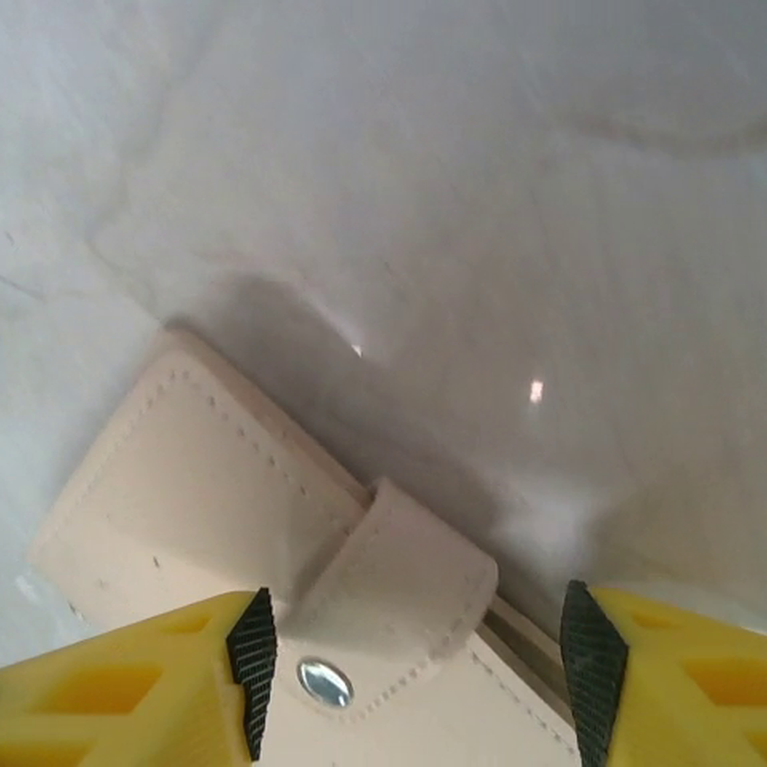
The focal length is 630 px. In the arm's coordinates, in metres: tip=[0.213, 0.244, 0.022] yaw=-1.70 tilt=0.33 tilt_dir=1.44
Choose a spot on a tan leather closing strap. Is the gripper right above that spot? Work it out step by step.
Tan leather closing strap: at (401, 576)
Where the gripper would land: (419, 619)
Error right in the picture ≈ -0.004 m
Error up in the picture ≈ 0.007 m
Picture right, in the arm's axes = (cos(yaw), sin(yaw)) = (cos(-1.70), sin(-1.70)) = (-0.129, -0.992)
Picture up, in the arm's axes = (-sin(yaw), cos(yaw)) = (0.992, -0.129)
Move = error right * picture right + error up * picture up = -0.004 * (-0.129, -0.992) + 0.007 * (0.992, -0.129) = (0.007, 0.003) m
Target = tip + move = (0.213, 0.244) + (0.007, 0.003) = (0.220, 0.247) m
Length of the move = sqrt(0.007^2 + 0.003^2) = 0.008 m
Lined up (within 0.02 m)? 0.008 < 0.02, so yes
